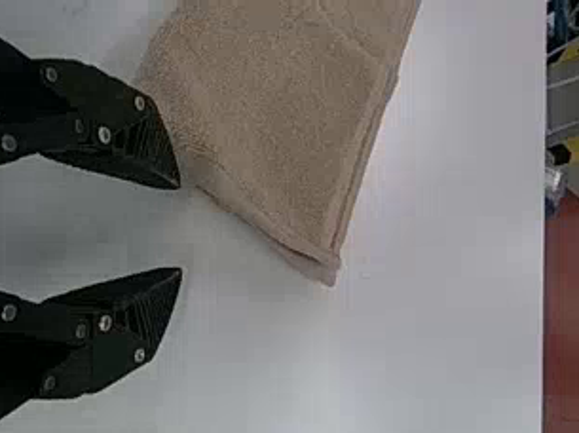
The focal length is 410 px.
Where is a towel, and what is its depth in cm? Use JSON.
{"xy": [268, 73], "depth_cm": 28.4}
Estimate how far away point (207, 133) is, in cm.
24.8
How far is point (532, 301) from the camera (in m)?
0.451
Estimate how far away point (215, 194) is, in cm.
24.9
